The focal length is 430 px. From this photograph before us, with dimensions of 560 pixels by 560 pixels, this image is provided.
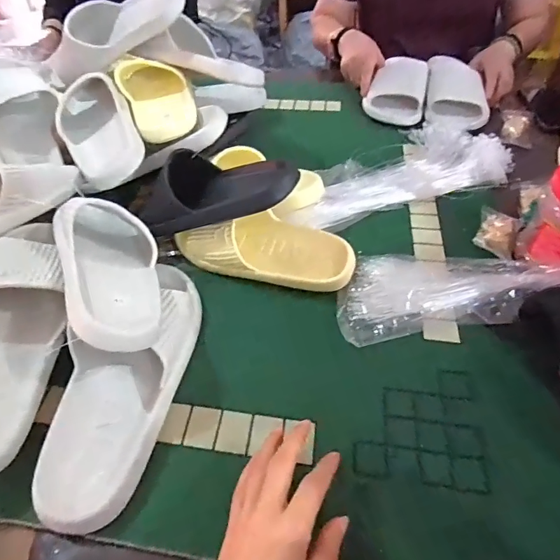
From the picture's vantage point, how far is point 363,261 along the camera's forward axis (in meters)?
0.56

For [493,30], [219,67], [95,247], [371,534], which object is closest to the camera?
[371,534]

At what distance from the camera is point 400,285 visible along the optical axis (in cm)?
52.8

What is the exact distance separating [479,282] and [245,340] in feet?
0.92

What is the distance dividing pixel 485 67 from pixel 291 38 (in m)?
1.64

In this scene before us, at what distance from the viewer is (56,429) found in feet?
1.32

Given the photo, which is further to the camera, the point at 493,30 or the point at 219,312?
the point at 493,30

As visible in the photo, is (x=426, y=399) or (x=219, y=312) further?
(x=219, y=312)

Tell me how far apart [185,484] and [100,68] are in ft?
1.97

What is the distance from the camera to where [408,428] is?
0.43 m

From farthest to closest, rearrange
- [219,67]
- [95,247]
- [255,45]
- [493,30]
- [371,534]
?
1. [255,45]
2. [493,30]
3. [219,67]
4. [95,247]
5. [371,534]

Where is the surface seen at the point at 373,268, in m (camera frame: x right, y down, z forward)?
(0.117, -0.016, 0.545)

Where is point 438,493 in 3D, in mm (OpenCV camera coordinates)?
(135, 182, 387)

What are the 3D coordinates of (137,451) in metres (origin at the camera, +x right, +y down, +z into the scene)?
(-0.131, 0.156, 0.404)

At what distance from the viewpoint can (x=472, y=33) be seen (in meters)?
1.04

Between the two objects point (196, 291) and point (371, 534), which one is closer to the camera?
point (371, 534)

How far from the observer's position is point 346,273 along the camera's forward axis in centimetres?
52.4

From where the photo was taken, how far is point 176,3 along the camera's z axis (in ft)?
1.96

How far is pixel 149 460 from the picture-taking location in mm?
408

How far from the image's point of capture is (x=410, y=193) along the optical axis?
65.2cm

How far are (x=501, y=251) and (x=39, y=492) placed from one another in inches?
22.14

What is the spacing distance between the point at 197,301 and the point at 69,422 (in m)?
0.18

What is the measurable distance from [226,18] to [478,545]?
2.60 m
